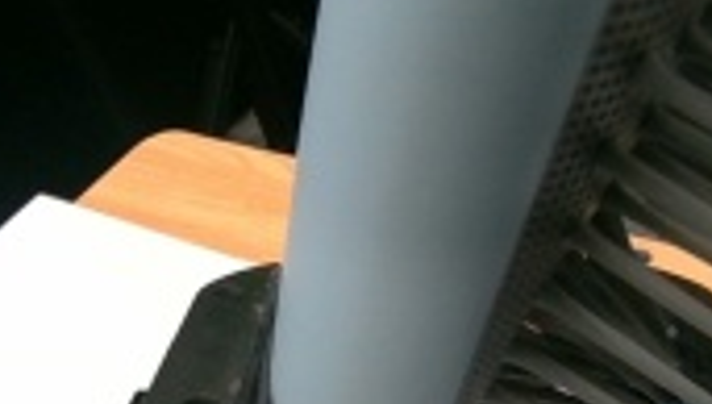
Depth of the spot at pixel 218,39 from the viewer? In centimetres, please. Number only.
155.5

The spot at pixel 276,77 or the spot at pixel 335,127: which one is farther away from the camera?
spot at pixel 276,77

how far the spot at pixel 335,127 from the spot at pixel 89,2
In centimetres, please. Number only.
141.4

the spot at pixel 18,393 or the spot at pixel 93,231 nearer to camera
spot at pixel 18,393

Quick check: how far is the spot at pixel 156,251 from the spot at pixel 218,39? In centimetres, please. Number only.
110.4

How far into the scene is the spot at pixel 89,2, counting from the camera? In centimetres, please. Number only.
139.1

